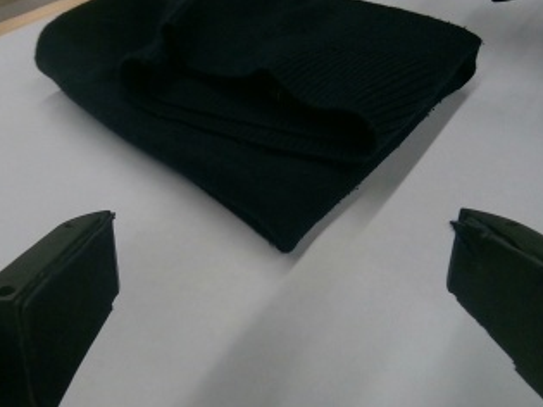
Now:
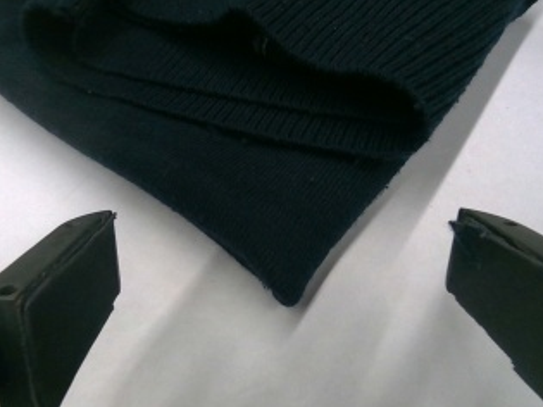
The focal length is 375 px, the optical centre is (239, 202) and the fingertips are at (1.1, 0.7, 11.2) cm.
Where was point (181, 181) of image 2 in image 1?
[218, 170]
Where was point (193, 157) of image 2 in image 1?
[227, 156]
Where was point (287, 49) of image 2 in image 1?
[293, 94]
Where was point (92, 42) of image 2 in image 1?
[163, 81]
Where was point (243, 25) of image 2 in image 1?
[266, 79]
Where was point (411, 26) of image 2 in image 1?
[371, 85]
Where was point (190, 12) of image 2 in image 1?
[229, 69]
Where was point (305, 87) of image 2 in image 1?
[303, 119]
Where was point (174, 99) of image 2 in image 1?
[216, 122]
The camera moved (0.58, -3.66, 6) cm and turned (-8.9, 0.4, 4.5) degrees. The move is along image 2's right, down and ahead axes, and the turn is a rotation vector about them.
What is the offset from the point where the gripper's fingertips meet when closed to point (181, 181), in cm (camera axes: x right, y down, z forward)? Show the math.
Match in image 1: (218, 170)
Lens distortion: small
With the camera's turn undone = (218, 170) rotated by (8.9, -0.4, -4.5) degrees = (210, 112)
Disparity in y = 112 - 181 = -69 px
Pixels from centre = 112 - 202 = -90 px
Depth = (focal length · move down - pixels from centre · move ahead) / disparity = (375 · (-3.66) - (-90) · 6) / (-69) = (-1372.5 - (-540)) / (-69) = -832.5 / (-69) = 12.1 cm
Right of the camera = (x - centre x) · depth / focal length = (181 - 239) · 12.1 / 375 = -1.9 cm
Down from the camera = (y - centre y) · depth / focal length = (181 - 202) · 12.1 / 375 = -0.7 cm
Offset = (right, down, depth) - fingertips = (-1.9, -0.7, 12.1) - (1.1, 0.7, 11.2) = (-3.0, -1.4, 0.9) cm
Between the fingers? maybe
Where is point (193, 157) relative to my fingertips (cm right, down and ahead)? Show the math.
Match in image 1: (227, 156)
Lens distortion: small
With the camera's turn undone = (227, 156) rotated by (8.9, -0.4, -4.5) degrees = (218, 97)
Disparity in y = 97 - 157 = -60 px
Pixels from centre = 97 - 202 = -105 px
Depth = (focal length · move down - pixels from centre · move ahead) / disparity = (375 · (-3.66) - (-105) · 6) / (-60) = (-1372.5 - (-630)) / (-60) = -742.5 / (-60) = 12.4 cm
Right of the camera = (x - centre x) · depth / focal length = (193 - 239) · 12.4 / 375 = -1.5 cm
Down from the camera = (y - centre y) · depth / focal length = (157 - 202) · 12.4 / 375 = -1.5 cm
Offset = (right, down, depth) - fingertips = (-1.5, -1.5, 12.4) - (1.1, 0.7, 11.2) = (-2.6, -2.2, 1.2) cm
Between the fingers? no
